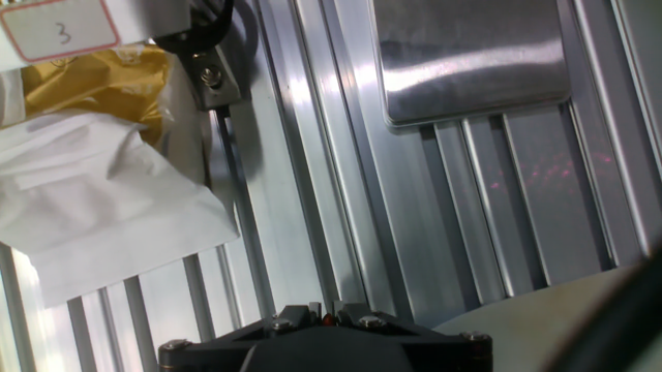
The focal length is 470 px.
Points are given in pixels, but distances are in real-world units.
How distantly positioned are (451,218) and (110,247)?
206 millimetres

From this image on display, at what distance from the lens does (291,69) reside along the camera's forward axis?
284 mm

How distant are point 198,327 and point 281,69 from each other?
0.164 m

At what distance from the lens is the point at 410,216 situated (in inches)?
10.78

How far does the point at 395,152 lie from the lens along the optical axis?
276 millimetres

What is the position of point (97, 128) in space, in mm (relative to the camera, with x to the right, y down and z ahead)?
(-116, -26, 230)

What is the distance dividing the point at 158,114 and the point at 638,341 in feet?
0.947

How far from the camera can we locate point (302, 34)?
0.936ft

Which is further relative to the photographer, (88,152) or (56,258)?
(56,258)

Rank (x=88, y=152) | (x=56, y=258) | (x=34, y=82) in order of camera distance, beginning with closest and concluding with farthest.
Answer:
1. (x=88, y=152)
2. (x=34, y=82)
3. (x=56, y=258)

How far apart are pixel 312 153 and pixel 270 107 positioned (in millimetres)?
38

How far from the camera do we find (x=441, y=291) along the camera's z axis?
0.888 feet

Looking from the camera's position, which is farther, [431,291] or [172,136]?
[431,291]

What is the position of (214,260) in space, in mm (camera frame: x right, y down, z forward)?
(-73, 48, 285)

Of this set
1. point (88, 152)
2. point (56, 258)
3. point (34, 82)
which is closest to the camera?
point (88, 152)

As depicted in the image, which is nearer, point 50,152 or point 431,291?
point 50,152

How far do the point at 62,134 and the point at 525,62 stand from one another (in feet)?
0.793

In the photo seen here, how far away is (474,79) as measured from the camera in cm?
25.6

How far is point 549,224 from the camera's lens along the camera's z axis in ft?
0.873

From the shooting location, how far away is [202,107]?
28.1cm

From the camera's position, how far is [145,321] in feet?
0.942

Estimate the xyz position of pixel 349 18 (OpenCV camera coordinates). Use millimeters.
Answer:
(9, -99, 282)

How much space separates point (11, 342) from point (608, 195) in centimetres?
37.1
